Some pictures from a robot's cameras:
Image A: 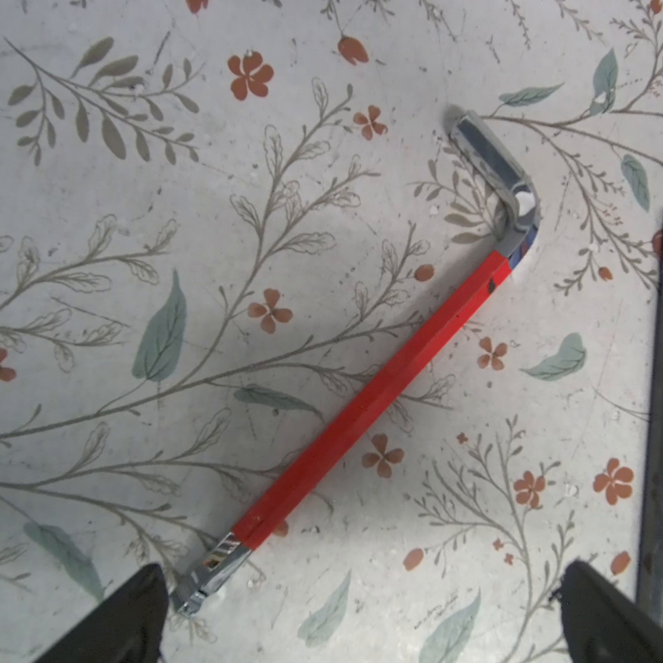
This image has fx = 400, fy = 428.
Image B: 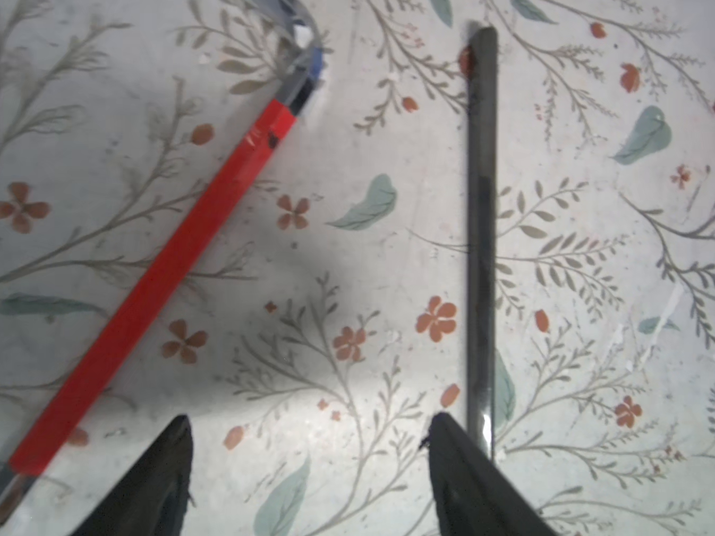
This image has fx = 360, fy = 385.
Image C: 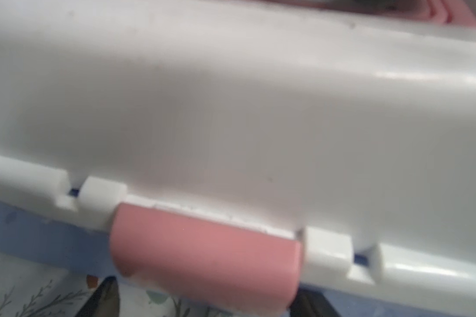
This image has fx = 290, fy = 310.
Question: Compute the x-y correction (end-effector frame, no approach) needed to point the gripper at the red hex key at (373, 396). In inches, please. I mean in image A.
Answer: 0.2 in right / 0.6 in up.

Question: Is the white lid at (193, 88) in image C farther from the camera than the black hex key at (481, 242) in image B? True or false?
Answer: False.

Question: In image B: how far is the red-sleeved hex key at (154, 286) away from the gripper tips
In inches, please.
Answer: 2.4 in.

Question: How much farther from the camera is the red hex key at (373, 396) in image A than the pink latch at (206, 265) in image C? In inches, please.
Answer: 2.6 in.

